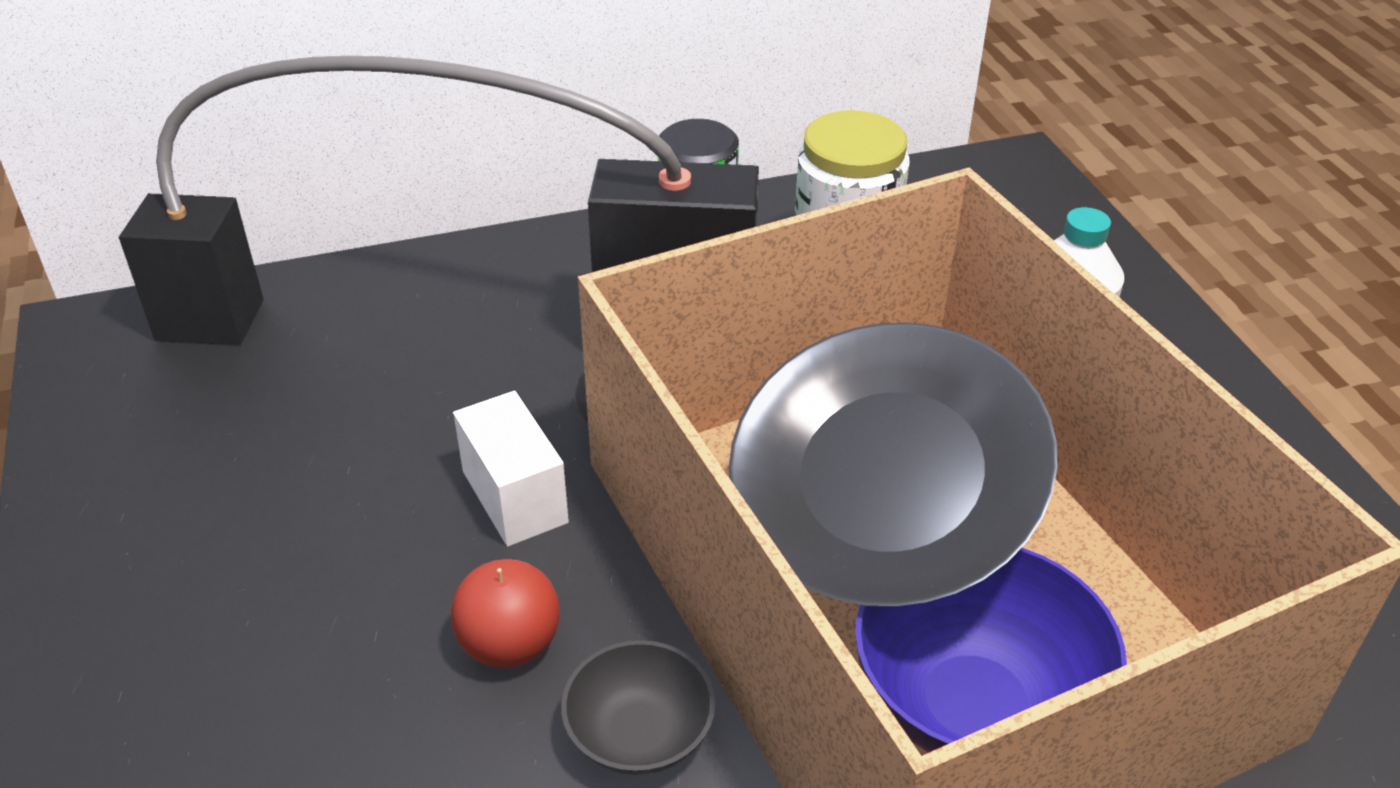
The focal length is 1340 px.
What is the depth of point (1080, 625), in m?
0.812
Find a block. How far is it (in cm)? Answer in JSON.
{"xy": [512, 467], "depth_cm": 88.4}
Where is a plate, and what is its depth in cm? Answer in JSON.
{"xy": [895, 462], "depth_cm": 84.3}
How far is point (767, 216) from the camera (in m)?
1.203
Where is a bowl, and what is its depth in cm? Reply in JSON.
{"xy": [987, 649], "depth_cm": 83.8}
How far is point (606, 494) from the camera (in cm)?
94.7
